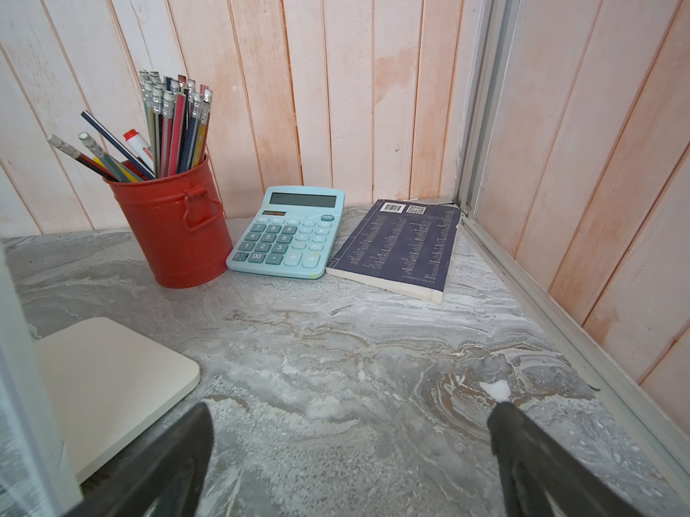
Query: How far do you reckon the spot at pixel (x=661, y=176) is from the spot at pixel (x=142, y=435)?
(A) 12 inches
(B) 18 inches
(C) 9 inches
Result: B
Query: How far into the scene is the spot at pixel (x=60, y=73), counting from the camera?
(A) 16 inches
(B) 31 inches
Result: A
Query: How far away from the viewer does the spot at pixel (x=170, y=359) sit?
(A) 10 inches
(B) 31 inches
(C) 18 inches
(D) 54 inches
Result: A
Query: Find the depth of the spot at pixel (x=305, y=20).
(A) 28 inches
(B) 15 inches
Result: B
